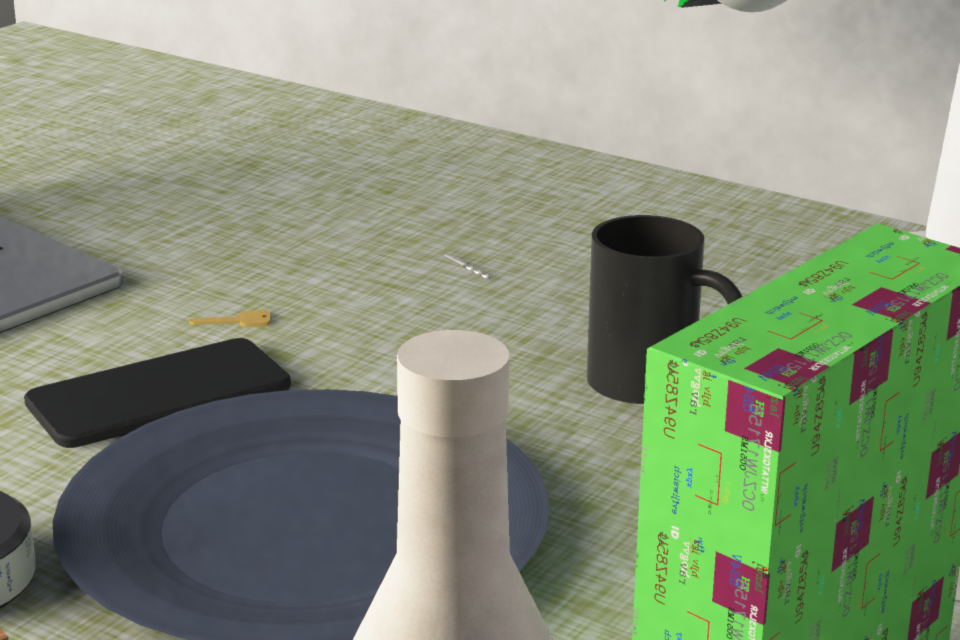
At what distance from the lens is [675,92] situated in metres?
1.436

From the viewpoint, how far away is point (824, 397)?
2.153 ft

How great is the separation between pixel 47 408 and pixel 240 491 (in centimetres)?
15.2

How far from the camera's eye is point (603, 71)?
1.467m

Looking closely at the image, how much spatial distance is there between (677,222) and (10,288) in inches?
17.82

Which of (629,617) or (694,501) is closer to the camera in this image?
(694,501)

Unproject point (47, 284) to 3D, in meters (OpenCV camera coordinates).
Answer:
(-0.293, -0.024, 1.220)

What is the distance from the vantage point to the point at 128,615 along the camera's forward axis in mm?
864

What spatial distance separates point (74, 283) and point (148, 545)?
13.15 inches

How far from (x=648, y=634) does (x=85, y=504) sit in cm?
37.0

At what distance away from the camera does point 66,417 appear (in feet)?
3.473

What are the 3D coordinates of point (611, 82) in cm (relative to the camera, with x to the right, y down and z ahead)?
(10.7, -19.3, 146.6)

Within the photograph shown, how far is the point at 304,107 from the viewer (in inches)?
62.79

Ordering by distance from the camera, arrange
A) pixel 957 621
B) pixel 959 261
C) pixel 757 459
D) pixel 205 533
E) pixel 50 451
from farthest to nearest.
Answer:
pixel 50 451 → pixel 205 533 → pixel 957 621 → pixel 959 261 → pixel 757 459

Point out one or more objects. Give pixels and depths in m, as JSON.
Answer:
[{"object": "plate", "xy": [255, 516], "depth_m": 0.968}, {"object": "mug", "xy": [642, 296], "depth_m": 1.065}]

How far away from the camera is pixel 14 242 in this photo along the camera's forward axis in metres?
1.285

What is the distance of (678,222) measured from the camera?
1.105m

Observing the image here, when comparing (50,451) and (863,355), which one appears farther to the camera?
(50,451)
